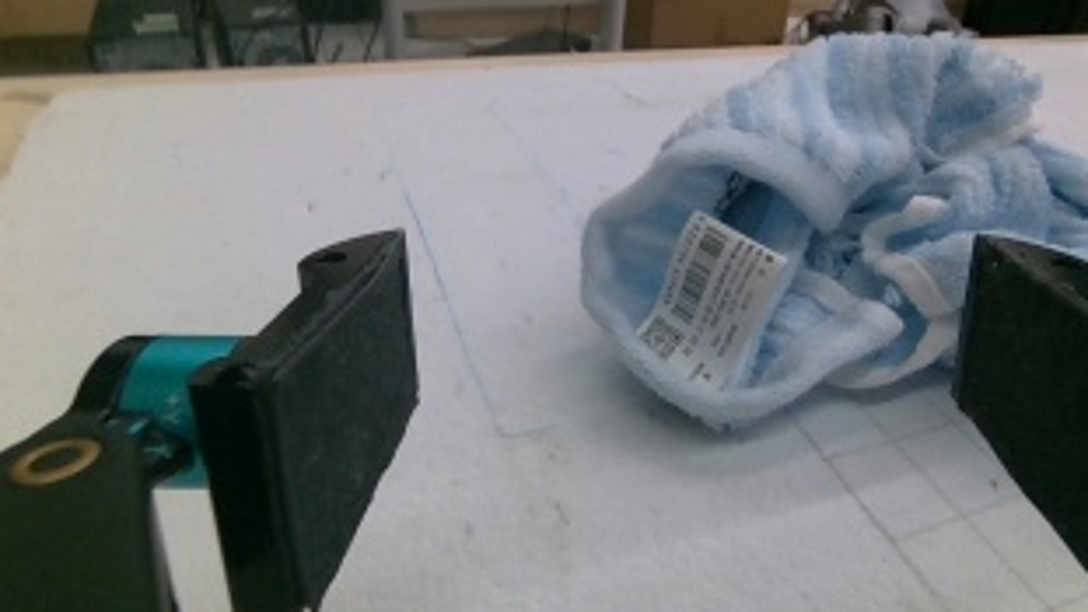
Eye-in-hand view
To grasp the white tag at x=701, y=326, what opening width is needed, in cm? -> About 2.4 centimetres.
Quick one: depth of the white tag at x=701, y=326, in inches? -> Its depth is about 7.1 inches.
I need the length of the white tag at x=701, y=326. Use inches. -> 1.4 inches.
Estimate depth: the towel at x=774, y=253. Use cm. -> 17.2 centimetres from the camera.
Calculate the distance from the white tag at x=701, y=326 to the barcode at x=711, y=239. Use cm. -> Around 2.1 centimetres, point to point.
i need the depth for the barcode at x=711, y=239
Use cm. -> 17.8 centimetres.
